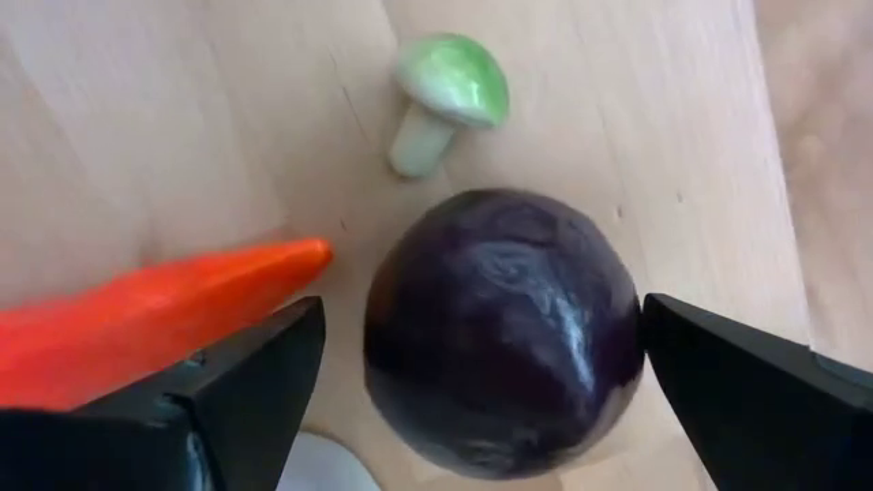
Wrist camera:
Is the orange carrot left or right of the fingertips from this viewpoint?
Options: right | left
left
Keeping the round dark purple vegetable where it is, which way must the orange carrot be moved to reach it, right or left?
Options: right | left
right
